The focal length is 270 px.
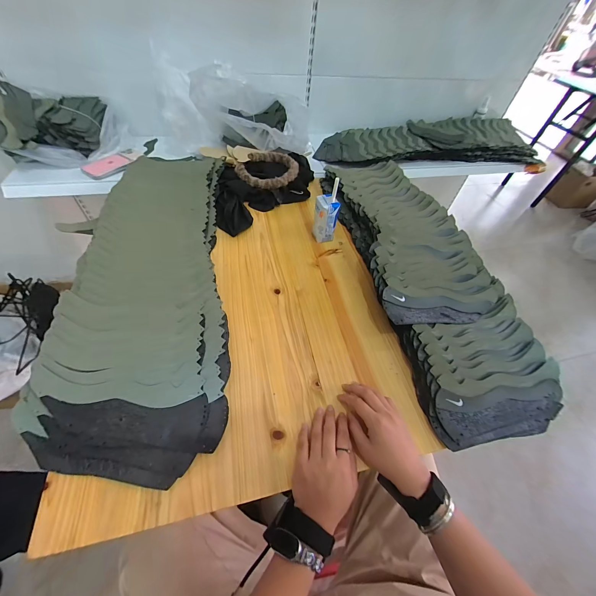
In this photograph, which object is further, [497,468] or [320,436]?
[497,468]

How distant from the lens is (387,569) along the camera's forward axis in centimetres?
45.8

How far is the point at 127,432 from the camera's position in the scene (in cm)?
37.1

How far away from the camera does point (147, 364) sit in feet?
1.368

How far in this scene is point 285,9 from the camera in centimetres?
89.0

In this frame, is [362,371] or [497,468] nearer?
[362,371]

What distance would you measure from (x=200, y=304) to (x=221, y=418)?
0.202 metres

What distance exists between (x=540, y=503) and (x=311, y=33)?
80.80 inches

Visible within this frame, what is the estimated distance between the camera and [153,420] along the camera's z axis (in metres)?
0.377

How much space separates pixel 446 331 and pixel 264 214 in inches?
20.81

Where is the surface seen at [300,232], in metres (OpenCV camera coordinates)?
(0.008, -0.172, 0.706)

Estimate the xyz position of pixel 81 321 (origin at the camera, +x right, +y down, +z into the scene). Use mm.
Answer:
(-365, 40, 453)

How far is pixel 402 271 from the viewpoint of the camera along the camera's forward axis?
55.9cm

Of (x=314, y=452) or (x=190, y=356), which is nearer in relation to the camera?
(x=314, y=452)

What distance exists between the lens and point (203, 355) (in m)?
0.432

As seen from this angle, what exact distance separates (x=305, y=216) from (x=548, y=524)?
1.617 metres

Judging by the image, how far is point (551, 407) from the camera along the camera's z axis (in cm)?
48.1

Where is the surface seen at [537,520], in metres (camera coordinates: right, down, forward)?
(1.023, 0.950, 1.146)

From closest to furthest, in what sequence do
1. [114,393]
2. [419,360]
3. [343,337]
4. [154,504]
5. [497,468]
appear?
[154,504]
[114,393]
[419,360]
[343,337]
[497,468]

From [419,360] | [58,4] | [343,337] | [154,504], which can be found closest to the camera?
[154,504]

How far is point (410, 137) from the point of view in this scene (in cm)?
114.0

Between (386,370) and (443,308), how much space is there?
0.178 metres

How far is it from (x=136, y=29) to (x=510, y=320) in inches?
56.10
